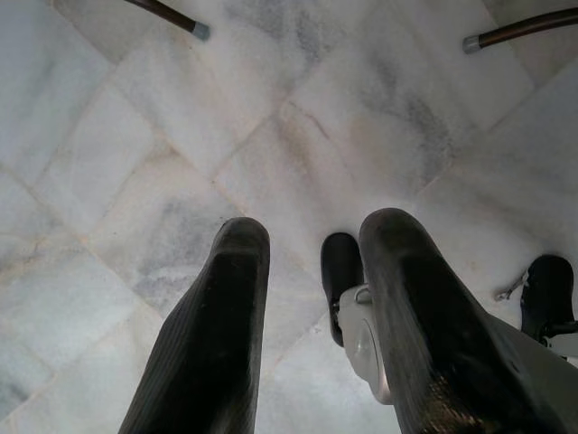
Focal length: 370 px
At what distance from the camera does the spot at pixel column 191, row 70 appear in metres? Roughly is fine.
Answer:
0.67 m
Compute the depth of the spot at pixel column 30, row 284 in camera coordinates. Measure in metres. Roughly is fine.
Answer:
0.72 m
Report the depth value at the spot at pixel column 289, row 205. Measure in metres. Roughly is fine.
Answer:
0.66 m
